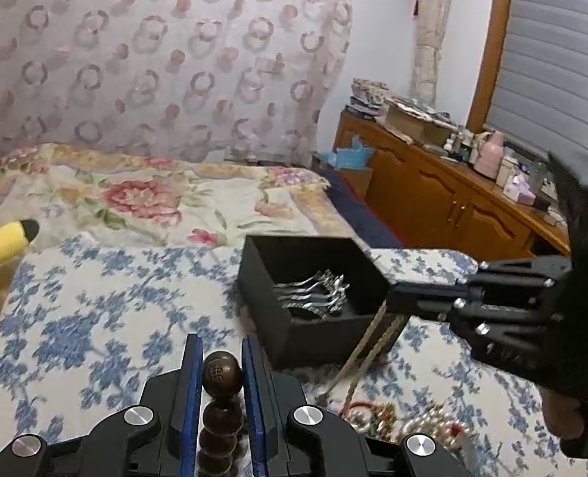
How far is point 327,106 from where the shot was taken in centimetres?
236.9

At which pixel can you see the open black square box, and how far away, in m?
(313, 290), 0.402 m

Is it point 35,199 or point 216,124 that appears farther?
point 216,124

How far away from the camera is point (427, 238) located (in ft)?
5.838

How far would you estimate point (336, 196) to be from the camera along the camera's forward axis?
1505 millimetres

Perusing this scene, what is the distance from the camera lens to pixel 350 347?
0.311 m

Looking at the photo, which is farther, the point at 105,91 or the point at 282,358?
the point at 105,91

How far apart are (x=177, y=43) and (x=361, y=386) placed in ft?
6.644

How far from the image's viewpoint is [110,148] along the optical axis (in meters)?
1.895

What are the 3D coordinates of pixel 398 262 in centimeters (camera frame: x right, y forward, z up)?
(15.3, 52.2, -3.4)

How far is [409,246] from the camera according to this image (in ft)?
6.153

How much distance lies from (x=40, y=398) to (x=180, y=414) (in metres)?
0.208

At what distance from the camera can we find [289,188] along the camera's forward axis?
143.4cm

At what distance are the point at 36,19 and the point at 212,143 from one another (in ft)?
4.298

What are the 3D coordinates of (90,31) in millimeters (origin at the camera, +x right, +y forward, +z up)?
(-1024, 1513, 1141)

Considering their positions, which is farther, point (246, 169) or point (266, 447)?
point (246, 169)

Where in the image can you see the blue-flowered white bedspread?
(105, 326)

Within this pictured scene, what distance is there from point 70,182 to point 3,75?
1135 mm

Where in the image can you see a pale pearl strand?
(367, 352)

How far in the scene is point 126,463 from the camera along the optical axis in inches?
2.28
